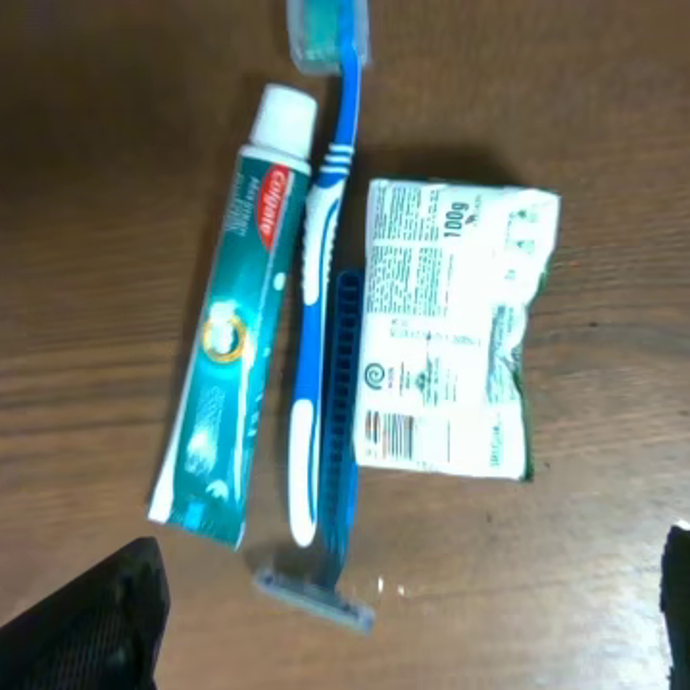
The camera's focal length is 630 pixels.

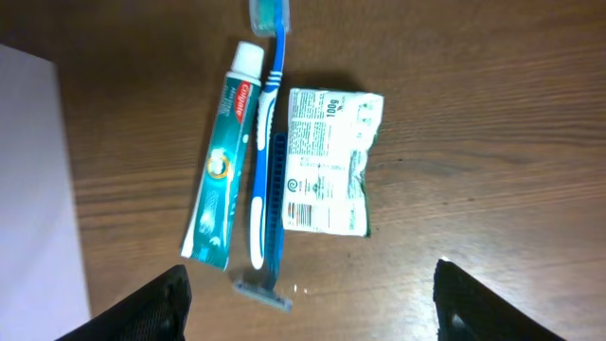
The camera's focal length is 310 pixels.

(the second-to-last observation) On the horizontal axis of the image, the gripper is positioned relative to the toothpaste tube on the right.
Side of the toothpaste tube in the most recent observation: left.
